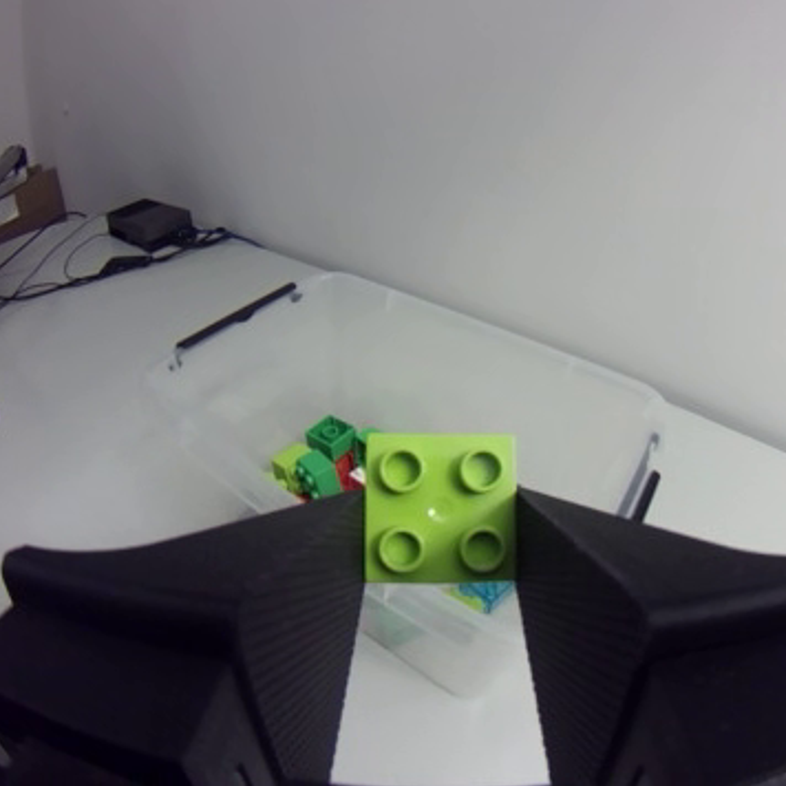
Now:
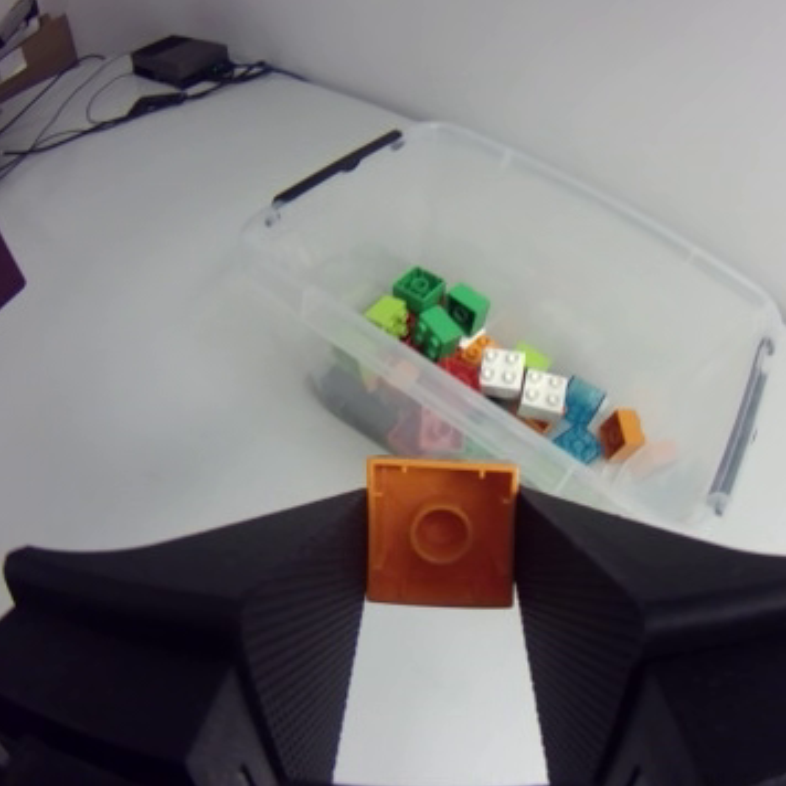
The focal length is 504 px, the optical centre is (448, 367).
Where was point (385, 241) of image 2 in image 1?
[294, 389]
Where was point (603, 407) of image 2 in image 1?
hidden
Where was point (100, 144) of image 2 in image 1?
[74, 299]
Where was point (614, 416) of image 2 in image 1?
hidden
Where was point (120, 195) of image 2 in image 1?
[86, 348]
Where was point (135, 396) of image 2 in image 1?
[82, 529]
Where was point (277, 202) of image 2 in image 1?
[178, 348]
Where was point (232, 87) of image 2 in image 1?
[194, 252]
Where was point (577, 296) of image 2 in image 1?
[474, 427]
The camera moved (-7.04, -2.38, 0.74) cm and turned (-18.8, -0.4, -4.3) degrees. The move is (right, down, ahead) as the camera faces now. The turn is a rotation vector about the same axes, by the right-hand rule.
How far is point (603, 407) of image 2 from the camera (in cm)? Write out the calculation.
In image 1: hidden, so can't triangulate
Depth by eye: about 39.7 cm
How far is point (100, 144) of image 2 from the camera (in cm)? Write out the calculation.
In image 1: (74, 299)
Lens distortion: too large to triangulate
Depth by eye: about 62.4 cm
